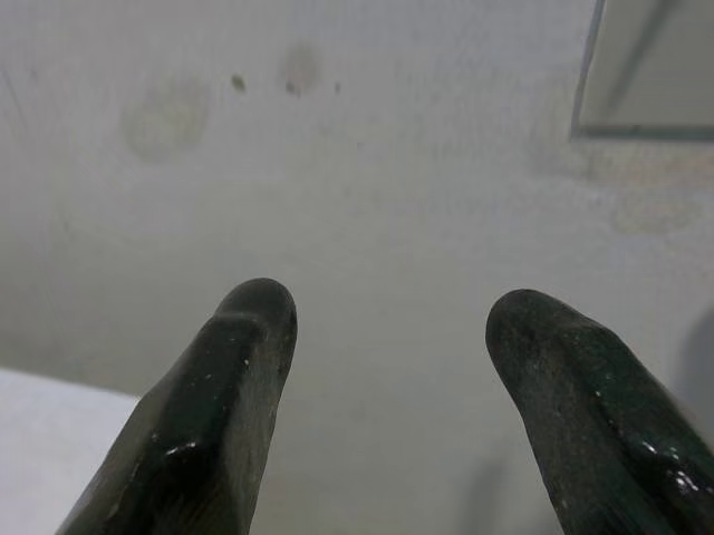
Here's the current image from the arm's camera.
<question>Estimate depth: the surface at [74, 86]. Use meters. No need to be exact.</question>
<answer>About 0.31 m.</answer>
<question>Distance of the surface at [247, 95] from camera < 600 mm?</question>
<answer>Yes.</answer>
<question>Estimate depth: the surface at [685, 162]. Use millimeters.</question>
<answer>About 216 mm.</answer>
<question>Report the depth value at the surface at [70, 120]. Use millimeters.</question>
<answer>About 328 mm.</answer>
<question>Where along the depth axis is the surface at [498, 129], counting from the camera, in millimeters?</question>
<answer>About 237 mm.</answer>
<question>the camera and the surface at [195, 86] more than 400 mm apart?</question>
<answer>No.</answer>
